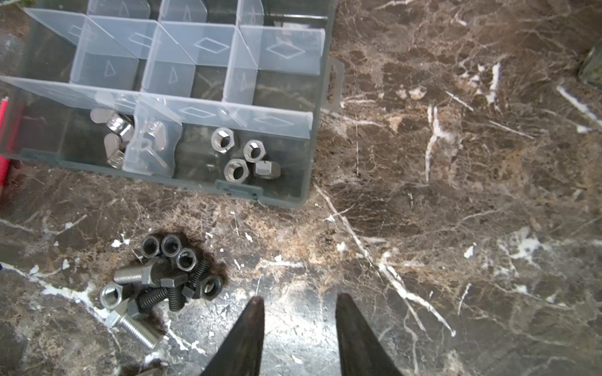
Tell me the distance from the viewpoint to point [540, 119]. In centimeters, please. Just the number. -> 20
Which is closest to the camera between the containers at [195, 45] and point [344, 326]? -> point [344, 326]
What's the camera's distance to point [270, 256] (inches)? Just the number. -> 8
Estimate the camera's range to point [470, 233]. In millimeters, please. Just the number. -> 192
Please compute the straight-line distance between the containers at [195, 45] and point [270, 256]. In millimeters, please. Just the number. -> 205
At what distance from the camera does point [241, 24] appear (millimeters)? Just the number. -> 180
